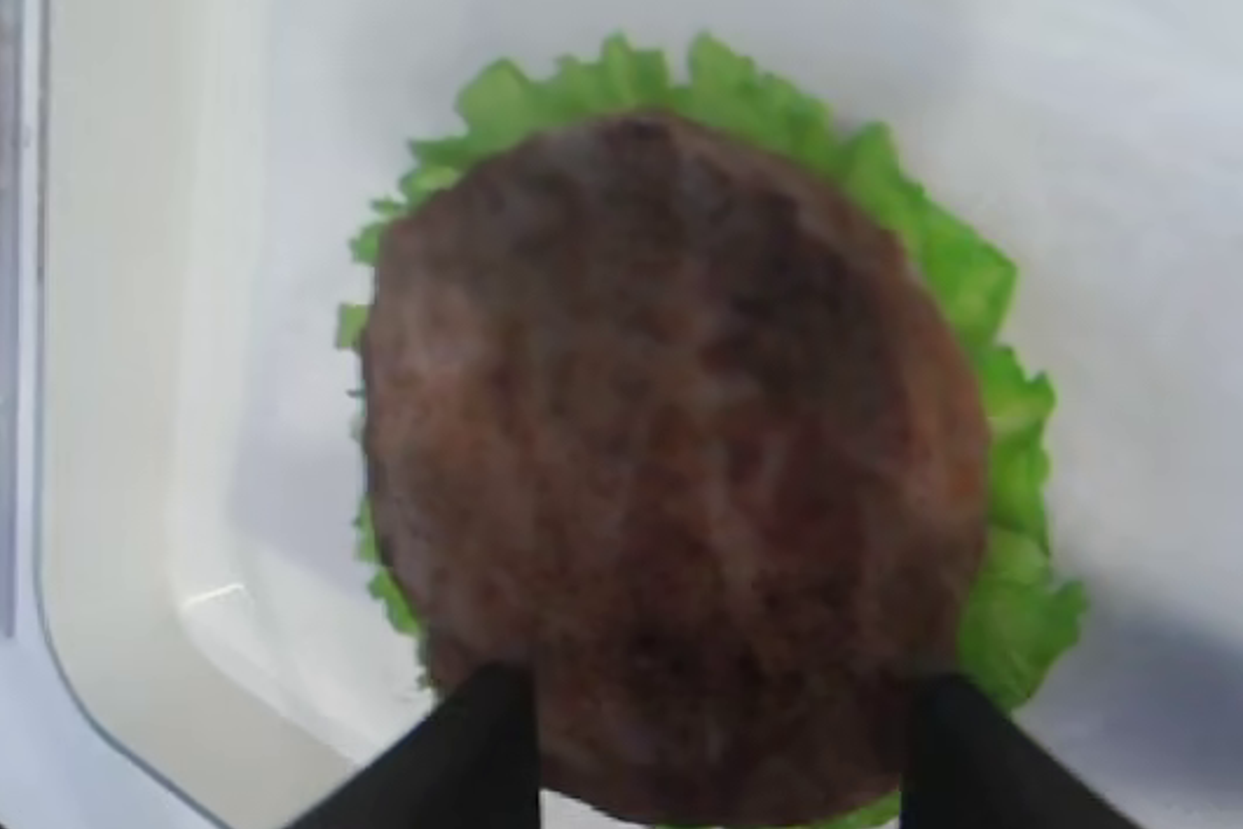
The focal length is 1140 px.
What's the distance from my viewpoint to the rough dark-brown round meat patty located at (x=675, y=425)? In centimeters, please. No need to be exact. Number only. 13
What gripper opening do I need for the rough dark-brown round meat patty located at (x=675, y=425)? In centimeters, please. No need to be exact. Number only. 8
